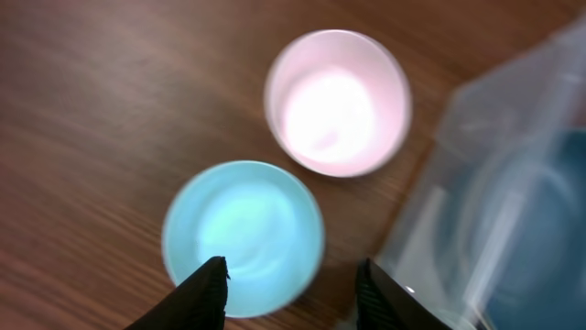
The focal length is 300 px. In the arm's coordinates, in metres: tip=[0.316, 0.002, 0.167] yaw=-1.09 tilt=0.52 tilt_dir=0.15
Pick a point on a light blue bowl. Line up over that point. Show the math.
Light blue bowl: at (243, 233)
Going straight down, the gripper lands at: (256, 208)
Error right in the image ≈ -0.012 m
Error up in the image ≈ -0.022 m
Image right, in the arm's axes = (cos(yaw), sin(yaw)) = (cos(-1.09), sin(-1.09)) = (0.462, -0.887)
Image up, in the arm's axes = (-sin(yaw), cos(yaw)) = (0.887, 0.462)
Move = error right · image right + error up · image up = -0.012 · (0.462, -0.887) + (-0.022) · (0.887, 0.462) = (-0.025, 0.000) m
New position = tip + move = (0.316, 0.002) + (-0.025, 0.000) = (0.291, 0.002) m
Distance to move = √((-0.025)² + 0.000²) = 0.025 m
Lined up before the move (within 0.02 m)? 0.025 ≥ 0.02, so no
